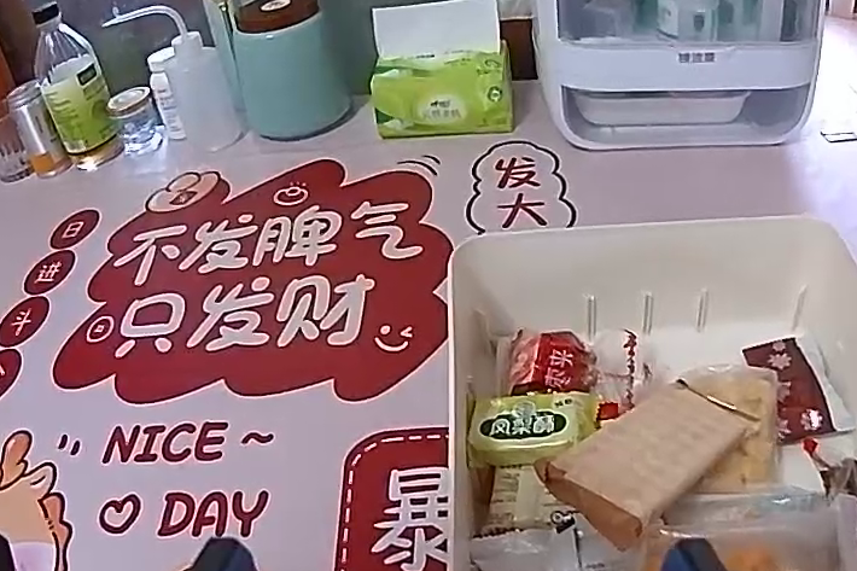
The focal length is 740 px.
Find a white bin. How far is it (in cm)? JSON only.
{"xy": [711, 290], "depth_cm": 45.4}
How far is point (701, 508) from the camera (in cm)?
34.1
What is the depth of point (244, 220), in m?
0.629
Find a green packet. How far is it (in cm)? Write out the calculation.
Location: (456, 93)
Edge pixels: (372, 101), (511, 89)
Size in pixels = √((511 - 372)² + (101 - 89)²) = 140 px
Actual size ≈ 13.0 cm
Distance from the camera = focal length × actual size / size in pixels = 740 × 13.0 / 140 = 68.7 cm
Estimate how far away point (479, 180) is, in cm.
62.8
